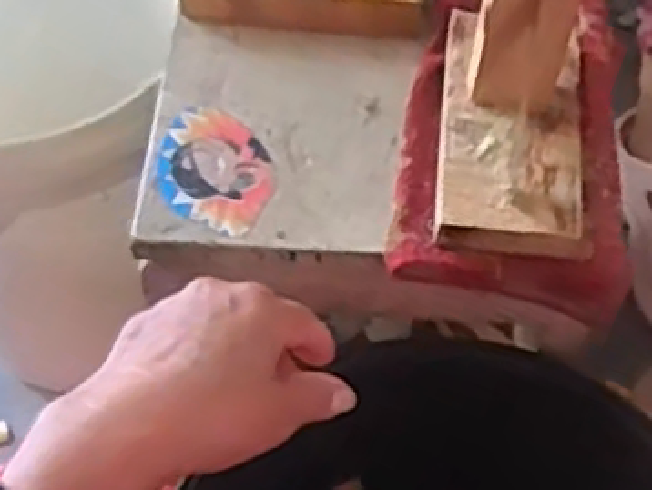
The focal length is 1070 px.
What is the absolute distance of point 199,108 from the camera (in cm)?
60.2

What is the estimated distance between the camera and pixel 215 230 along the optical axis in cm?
55.2

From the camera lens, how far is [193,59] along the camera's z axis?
62.7 cm

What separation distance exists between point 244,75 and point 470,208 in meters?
0.168

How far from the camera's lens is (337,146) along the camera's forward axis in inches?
23.12

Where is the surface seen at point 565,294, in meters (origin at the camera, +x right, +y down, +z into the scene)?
(0.122, 0.026, 0.549)

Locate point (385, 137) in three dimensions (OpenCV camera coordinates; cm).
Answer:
(3.2, -5.7, 59.2)

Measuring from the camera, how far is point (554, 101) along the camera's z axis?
57.3cm

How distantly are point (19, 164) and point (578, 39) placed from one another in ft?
1.202

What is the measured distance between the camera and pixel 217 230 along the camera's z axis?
1.812 feet

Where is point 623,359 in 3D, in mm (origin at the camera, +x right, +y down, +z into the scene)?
(283, 110, 1016)

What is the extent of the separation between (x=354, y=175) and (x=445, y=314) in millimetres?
89

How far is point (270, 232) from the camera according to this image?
55.2 cm

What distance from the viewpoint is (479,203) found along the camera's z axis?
0.533 m

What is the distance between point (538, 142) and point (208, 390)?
24.1 cm

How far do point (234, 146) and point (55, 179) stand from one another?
213 millimetres

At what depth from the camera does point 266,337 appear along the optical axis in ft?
1.418

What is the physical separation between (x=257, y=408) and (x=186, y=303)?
0.055m
